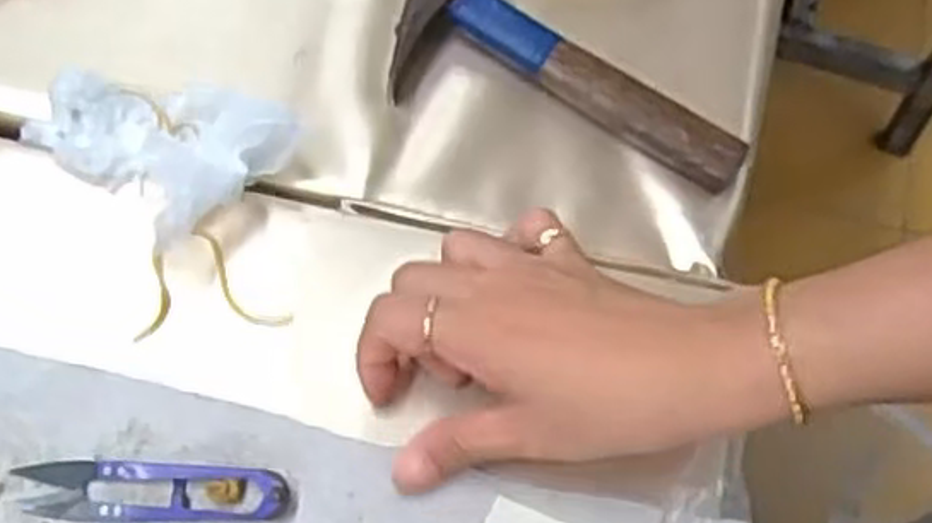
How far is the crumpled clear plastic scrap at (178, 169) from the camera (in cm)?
49.4
